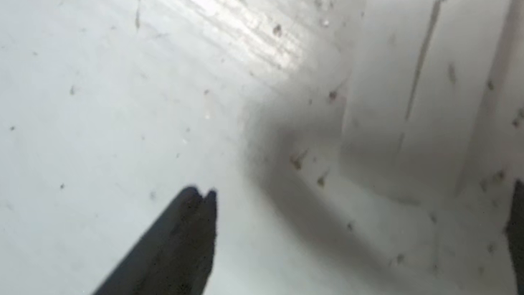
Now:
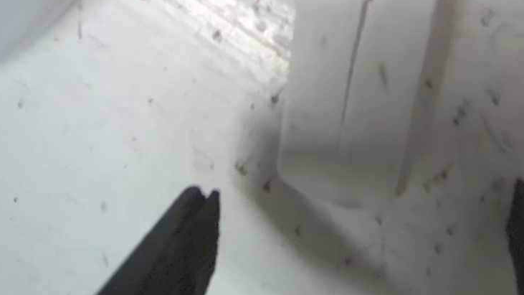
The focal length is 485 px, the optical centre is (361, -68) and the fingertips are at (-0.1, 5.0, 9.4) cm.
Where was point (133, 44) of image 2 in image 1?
[191, 35]
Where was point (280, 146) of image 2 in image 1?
[340, 142]
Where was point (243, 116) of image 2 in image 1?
[300, 111]
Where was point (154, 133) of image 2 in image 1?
[208, 125]
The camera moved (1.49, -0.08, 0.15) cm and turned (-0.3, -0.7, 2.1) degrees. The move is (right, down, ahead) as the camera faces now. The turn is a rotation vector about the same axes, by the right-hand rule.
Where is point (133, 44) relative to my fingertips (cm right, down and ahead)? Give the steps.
Match in image 1: (191, 35)
Lens distortion: small
Without the rotation = (191, 35) rotated by (0.3, 0.7, -2.1) degrees = (202, 38)
Shift in x = 202 − 133 = 69 px
Pixels from centre = 202 − 361 = -159 px
Depth = (focal length × move right − pixels from centre × move ahead) ÷ shift = (485 × 1.49 − (-159) × 0.15) ÷ 69 = (722.65 − (-23.85)) ÷ 69 = 746.5 ÷ 69 = 10.8 cm
Right of the camera ≈ -5.1 cm
Down from the camera ≈ 2.3 cm
From the fingertips = (right, down, depth) − fingertips = (-5.1, 2.3, 10.8) − (-0.1, 5.0, 9.4) = (-5.0, -2.7, 1.4) cm
If I closed now, would that point be between the fingertips? no
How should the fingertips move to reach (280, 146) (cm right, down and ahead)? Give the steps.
Match in image 1: (340, 142)
Lens distortion: small
Without the rotation = (340, 142) rotated by (0.3, 0.7, -2.1) degrees = (354, 139)
Shift in x = 354 − 280 = 74 px
Pixels from centre = 354 − 361 = -7 px
Depth = (focal length × move right − pixels from centre × move ahead) ÷ shift = (485 × 1.49 − (-7) × 0.15) ÷ 74 = (722.65 − (-1.05)) ÷ 74 = 723.7 ÷ 74 = 9.8 cm
Right of the camera ≈ -1.6 cm
Down from the camera ≈ 4.0 cm
From the fingertips = (right, down, depth) − fingertips = (-1.6, 4.0, 9.8) − (-0.1, 5.0, 9.4) = (-1.5, -1.0, 0.4) cm
If I closed now, would that point be between the fingertips? maybe
